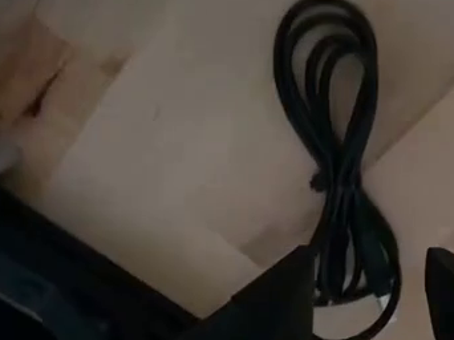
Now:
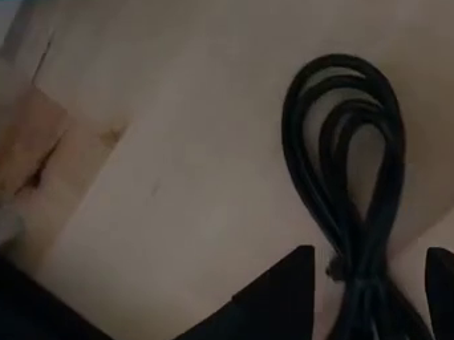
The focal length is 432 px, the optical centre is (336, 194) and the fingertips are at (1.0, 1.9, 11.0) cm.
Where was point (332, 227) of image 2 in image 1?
[316, 146]
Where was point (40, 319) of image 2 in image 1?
[45, 243]
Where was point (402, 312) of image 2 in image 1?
[374, 215]
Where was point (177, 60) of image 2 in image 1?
out of view
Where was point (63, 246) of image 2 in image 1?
[61, 177]
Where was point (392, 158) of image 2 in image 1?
[368, 80]
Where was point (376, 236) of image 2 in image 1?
[353, 153]
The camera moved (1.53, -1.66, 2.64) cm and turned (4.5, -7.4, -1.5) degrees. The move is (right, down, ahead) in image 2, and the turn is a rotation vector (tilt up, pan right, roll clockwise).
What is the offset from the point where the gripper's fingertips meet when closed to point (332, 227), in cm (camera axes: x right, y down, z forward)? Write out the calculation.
Same point in image 1: (316, 146)
Lens distortion: small
Corrected for the turn = (316, 146) rotated by (-4.5, 7.4, 1.5) degrees = (373, 180)
Shift in y = 180 − 227 = -47 px
Pixels from centre = 180 − 194 = -14 px
Depth = (focal length × move down − pixels from centre × move ahead) / shift = (432 × (-1.66) − (-14) × 2.64) / (-47) = (-717.12 − (-36.96)) / (-47) = -680.16 / (-47) = 14.5 cm
Right of the camera = (x − centre x) × depth / focal length = (332 − 336) × 14.5 / 432 = -0.1 cm
Down from the camera = (y − centre y) × depth / focal length = (227 − 194) × 14.5 / 432 = 1.1 cm
Offset = (right, down, depth) − fingertips = (-0.1, 1.1, 14.5) − (1.0, 1.9, 11.0) = (-1.1, -0.8, 3.5) cm
Between the fingers? no
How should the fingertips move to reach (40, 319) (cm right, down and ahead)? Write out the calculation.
Same point in image 1: (45, 243)
Lens distortion: small
Corrected for the turn = (45, 243) rotated by (-4.5, 7.4, 1.5) degrees = (116, 266)
Shift in x = 116 − 40 = 76 px
Pixels from centre = 116 − 336 = -220 px
Depth = (focal length × move right − pixels from centre × move ahead) / shift = (432 × 1.53 − (-220) × 2.64) / 76 = (660.96 − (-580.8)) / 76 = 1241.76 / 76 = 16.3 cm
Right of the camera ≈ -11.3 cm
Down from the camera ≈ 4.8 cm
Offset = (right, down, depth) − fingertips = (-11.3, 4.8, 16.3) − (1.0, 1.9, 11.0) = (-12.3, 2.9, 5.3) cm
Between the fingers? no
